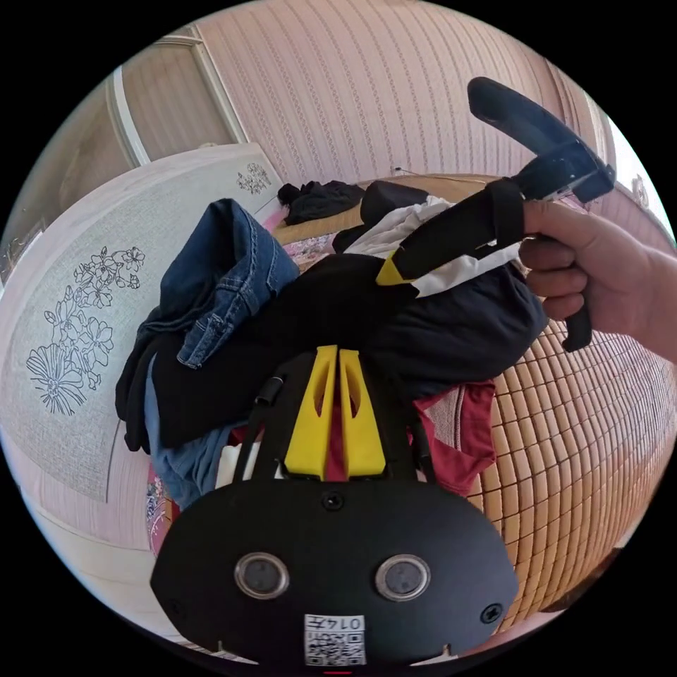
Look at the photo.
Q: Work out how far the point at (300, 494) is from the camera's viewpoint.
A: ~4.7 centimeters
Q: What is the depth value of the point at (443, 512)?
A: ~4.0 centimeters
Q: Please compute the straight-line distance between the point at (300, 494) and the point at (448, 501).
A: ~4.4 centimeters
Q: Which one's further back, the point at (367, 513) or the point at (379, 414)?
A: the point at (379, 414)
